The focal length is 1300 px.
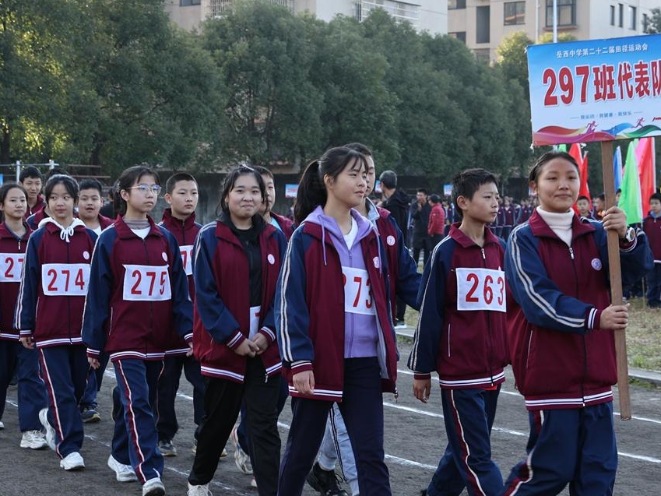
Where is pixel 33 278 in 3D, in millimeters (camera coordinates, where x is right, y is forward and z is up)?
(-2139, 9223, -217)

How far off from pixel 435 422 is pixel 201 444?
3950 millimetres

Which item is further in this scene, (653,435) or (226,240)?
(653,435)

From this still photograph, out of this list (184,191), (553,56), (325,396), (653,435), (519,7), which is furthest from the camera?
(519,7)

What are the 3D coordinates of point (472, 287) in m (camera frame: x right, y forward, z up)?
(0.77, 7.11, -0.22)

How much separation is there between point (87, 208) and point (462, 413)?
395cm

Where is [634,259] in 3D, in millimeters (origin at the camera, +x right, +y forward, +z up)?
(1462, 6397, -58)

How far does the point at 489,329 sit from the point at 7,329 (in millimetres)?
4418

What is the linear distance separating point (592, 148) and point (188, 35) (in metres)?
21.7

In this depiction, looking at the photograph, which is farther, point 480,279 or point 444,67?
point 444,67

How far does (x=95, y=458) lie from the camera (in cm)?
948

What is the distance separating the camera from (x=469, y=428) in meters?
6.93

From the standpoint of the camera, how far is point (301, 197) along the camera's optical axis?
273 inches

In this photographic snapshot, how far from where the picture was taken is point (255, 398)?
7.38m

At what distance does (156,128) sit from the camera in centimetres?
4190

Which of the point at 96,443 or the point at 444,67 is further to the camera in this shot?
the point at 444,67

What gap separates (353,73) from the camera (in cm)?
4844

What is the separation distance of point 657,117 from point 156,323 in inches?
132

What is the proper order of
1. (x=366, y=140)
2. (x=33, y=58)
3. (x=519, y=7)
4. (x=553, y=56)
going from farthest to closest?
(x=519, y=7), (x=366, y=140), (x=33, y=58), (x=553, y=56)

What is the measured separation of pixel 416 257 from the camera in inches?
1146

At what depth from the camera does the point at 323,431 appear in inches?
260

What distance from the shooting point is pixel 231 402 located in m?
7.62

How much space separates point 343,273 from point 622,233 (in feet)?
4.44
